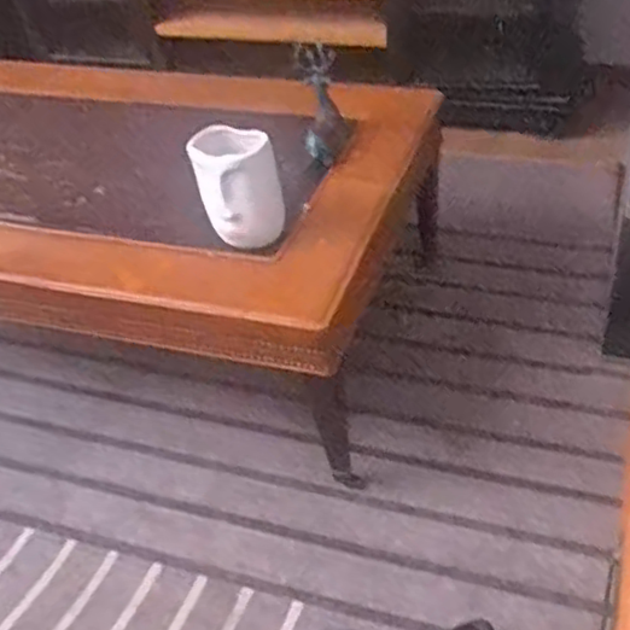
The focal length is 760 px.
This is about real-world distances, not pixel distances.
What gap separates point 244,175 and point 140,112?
56.6cm

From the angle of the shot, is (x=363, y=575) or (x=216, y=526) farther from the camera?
(x=216, y=526)

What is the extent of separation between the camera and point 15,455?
70.30 inches

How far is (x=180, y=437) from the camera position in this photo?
1.692 m

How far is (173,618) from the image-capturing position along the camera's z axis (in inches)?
53.38

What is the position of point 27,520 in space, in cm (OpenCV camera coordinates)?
(-59.3, 42.8, 161.6)

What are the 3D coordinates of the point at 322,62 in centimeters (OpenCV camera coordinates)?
(1.9, -51.7, 158.2)

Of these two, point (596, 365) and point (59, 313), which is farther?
point (596, 365)

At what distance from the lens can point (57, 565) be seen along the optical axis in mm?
1472

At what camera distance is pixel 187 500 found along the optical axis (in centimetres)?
161.8

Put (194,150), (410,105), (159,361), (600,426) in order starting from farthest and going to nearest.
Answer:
(159,361) → (410,105) → (600,426) → (194,150)

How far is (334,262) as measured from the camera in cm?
142.6

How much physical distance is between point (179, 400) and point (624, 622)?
4.036ft

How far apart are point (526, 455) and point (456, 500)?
165mm

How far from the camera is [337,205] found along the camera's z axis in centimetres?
144.8

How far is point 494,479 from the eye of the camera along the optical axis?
4.822 ft

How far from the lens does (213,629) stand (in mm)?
1326

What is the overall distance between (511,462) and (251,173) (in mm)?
743

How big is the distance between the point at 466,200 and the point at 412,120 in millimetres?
398

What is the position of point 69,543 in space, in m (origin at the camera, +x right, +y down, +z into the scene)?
(-0.478, 0.449, 1.518)

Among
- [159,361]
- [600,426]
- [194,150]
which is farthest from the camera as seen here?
[159,361]

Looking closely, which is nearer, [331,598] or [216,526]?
[331,598]

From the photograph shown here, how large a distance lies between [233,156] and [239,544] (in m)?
0.704
